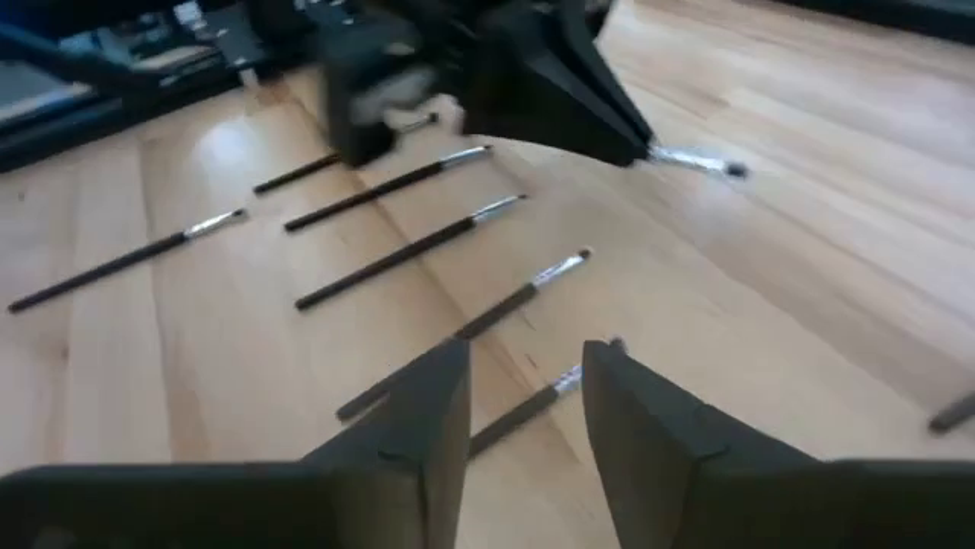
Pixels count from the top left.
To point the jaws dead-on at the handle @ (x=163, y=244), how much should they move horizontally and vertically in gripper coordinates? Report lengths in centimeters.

left 21.0 cm, down 3.3 cm

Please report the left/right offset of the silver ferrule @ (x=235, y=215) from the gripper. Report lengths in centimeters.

left 17.2 cm

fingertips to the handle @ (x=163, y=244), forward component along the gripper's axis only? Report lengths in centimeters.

19.9 cm

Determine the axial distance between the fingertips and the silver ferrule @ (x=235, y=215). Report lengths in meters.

0.219 m

